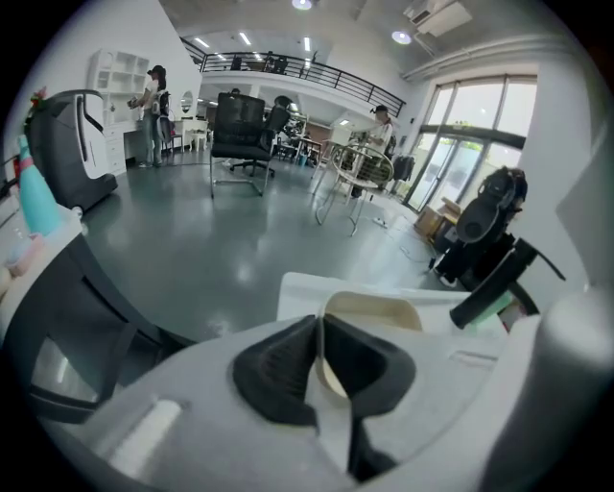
[INFO] the spot at pixel (x=427, y=260) camera distance: 1.4 metres
[INFO] estimated 3D distance, the spot at pixel (x=295, y=169) to the spot at pixel (x=431, y=161): 3.6 metres
[INFO] line length the spot at pixel (x=427, y=260) to the spot at pixel (x=344, y=226): 1.1 metres
[INFO] depth at the spot at pixel (x=355, y=224): 1.5 metres
